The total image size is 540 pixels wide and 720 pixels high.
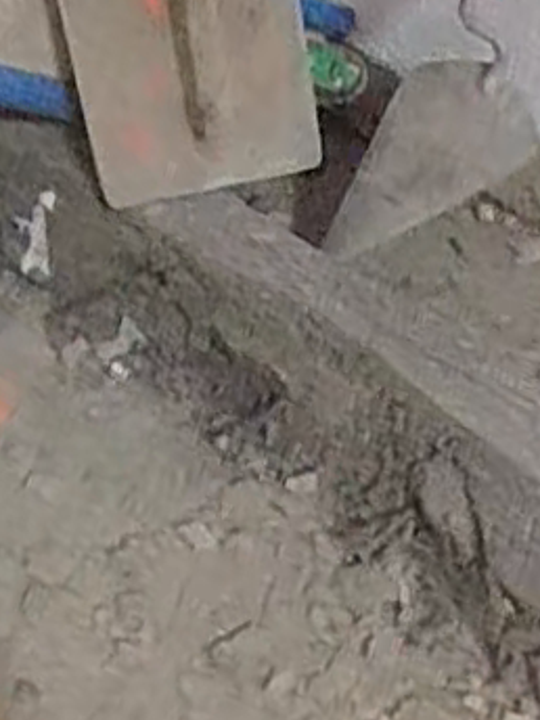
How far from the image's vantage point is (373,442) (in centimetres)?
64.8

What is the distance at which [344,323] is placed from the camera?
2.197ft

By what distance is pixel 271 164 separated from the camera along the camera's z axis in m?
0.761

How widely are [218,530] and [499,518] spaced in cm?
15.1

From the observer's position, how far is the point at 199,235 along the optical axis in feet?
2.351

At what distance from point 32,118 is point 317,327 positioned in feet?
0.810

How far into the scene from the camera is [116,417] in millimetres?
721

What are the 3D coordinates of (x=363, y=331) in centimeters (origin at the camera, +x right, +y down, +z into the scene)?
(5.0, -1.5, 66.6)

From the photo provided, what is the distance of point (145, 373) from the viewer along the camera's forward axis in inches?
29.37

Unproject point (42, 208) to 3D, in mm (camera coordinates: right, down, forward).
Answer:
(-146, -97, 780)

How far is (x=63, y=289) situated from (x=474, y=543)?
1.033 feet

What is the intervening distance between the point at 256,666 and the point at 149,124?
322mm

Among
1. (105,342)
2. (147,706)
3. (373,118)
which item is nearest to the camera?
(147,706)

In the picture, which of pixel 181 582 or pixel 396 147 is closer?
pixel 181 582

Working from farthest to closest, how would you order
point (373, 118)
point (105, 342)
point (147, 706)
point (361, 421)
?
1. point (373, 118)
2. point (105, 342)
3. point (361, 421)
4. point (147, 706)

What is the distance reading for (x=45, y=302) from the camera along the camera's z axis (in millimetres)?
782

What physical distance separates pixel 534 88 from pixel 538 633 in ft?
1.324

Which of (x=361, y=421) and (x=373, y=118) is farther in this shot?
(x=373, y=118)

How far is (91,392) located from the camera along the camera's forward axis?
73.2 cm

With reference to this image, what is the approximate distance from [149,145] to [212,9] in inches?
3.51

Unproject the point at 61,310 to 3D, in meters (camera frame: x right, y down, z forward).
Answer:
(-0.131, -0.031, 0.770)

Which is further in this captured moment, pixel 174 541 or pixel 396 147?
pixel 396 147

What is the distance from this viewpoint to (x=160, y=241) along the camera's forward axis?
2.390 ft
